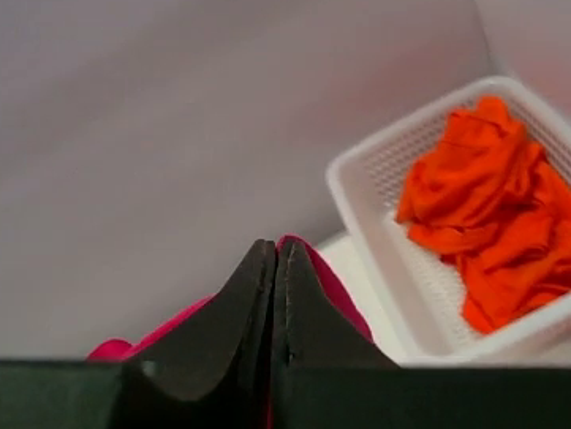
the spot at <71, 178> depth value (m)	0.732
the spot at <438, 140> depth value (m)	0.791
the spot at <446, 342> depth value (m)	0.672
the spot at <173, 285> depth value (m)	0.874
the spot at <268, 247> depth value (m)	0.141
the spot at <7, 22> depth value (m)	0.609
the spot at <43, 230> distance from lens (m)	0.764
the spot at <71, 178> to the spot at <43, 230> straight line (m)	0.083
